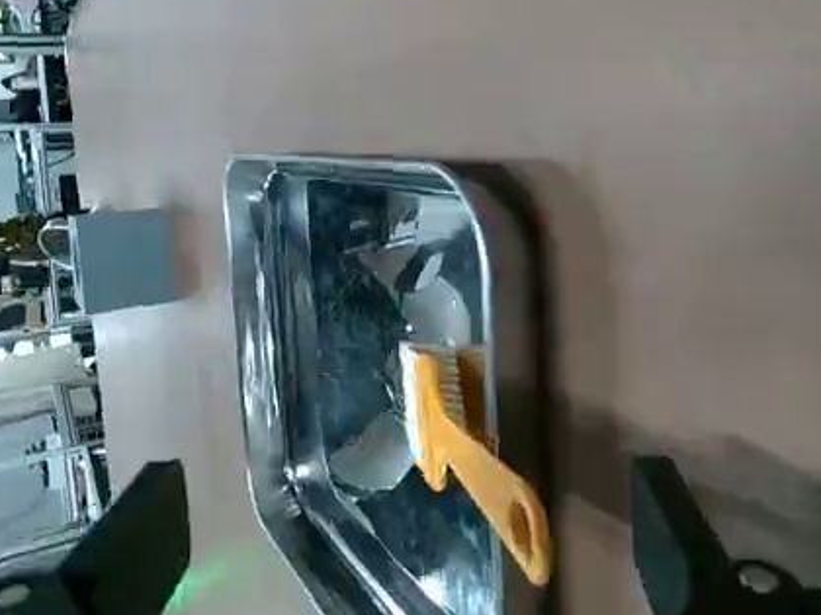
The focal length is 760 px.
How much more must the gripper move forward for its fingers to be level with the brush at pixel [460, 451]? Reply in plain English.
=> Approximately 54mm.
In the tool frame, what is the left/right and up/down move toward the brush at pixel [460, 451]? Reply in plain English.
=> Go 9mm to the right and 24mm down.
